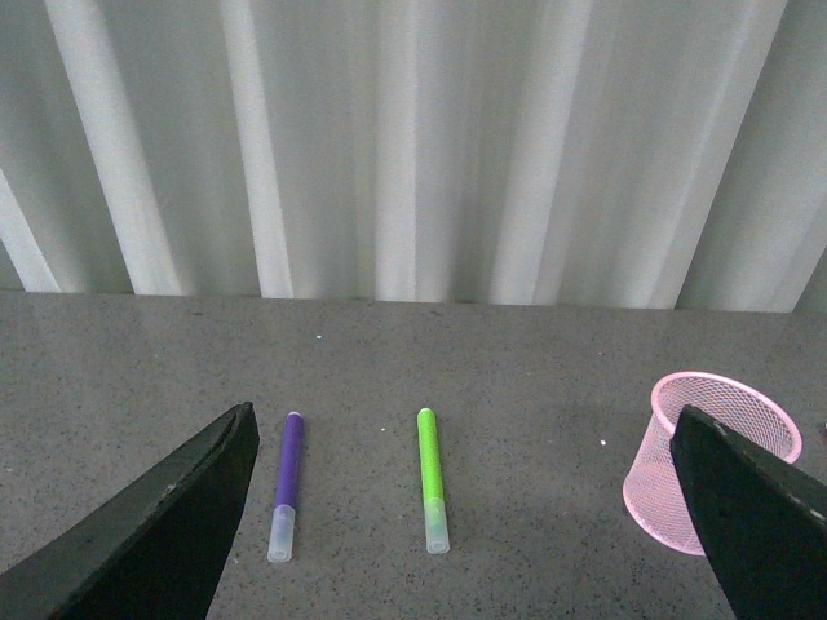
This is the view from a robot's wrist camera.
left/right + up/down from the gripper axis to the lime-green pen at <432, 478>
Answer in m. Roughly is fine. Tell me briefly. Move 0.01 metres to the right and 0.24 metres down.
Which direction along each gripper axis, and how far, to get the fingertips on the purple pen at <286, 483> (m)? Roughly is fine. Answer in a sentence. It needs 0.11 metres to the left, 0.24 metres down and 0.20 metres forward.
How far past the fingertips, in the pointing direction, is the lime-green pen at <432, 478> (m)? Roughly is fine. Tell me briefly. Around 0.21 metres forward.
